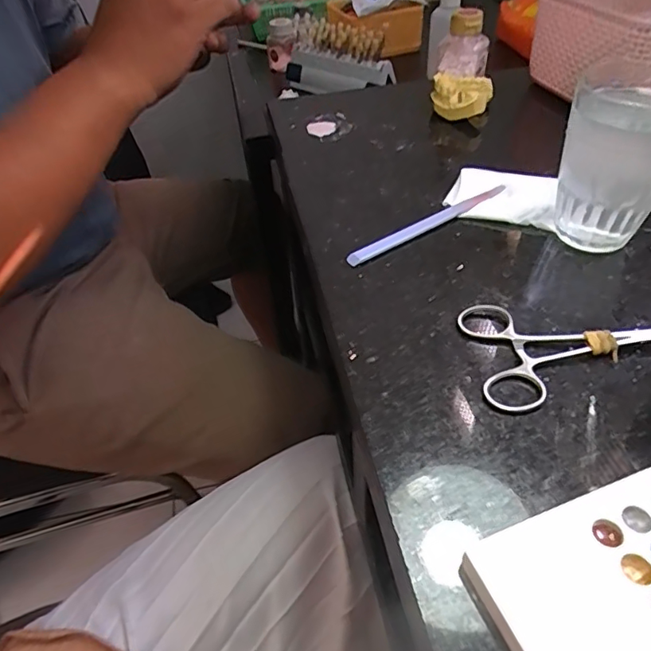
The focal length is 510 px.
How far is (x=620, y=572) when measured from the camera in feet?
0.578

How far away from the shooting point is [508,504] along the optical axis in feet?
0.677

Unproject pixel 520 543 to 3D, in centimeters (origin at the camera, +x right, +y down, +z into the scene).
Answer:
(7.1, 7.9, 18.4)

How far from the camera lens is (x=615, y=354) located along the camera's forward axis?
25.8 centimetres

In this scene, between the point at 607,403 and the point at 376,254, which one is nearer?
the point at 607,403

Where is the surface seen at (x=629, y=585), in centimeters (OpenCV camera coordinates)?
(10.3, 8.8, 17.3)

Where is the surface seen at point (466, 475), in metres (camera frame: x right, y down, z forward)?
(0.060, 0.064, 0.217)

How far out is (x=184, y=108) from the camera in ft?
3.425

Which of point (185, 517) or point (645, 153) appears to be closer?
point (645, 153)

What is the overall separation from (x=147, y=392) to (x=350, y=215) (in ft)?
0.940

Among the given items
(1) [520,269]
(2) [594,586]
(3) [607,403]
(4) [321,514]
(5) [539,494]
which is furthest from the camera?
(4) [321,514]

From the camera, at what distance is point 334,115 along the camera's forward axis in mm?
498

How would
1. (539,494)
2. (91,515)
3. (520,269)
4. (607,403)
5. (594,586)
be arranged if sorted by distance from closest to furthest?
(594,586) < (539,494) < (607,403) < (520,269) < (91,515)

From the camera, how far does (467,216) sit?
1.173 ft

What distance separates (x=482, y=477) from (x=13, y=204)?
1.089 feet

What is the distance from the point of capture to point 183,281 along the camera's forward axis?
829mm

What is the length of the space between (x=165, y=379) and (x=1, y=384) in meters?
0.162

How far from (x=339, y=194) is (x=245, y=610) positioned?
30.0 centimetres

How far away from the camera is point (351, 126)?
0.486 meters

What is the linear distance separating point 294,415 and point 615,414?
0.315 meters

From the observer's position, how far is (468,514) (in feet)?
0.669

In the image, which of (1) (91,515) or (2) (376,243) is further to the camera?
(1) (91,515)

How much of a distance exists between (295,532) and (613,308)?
251 millimetres
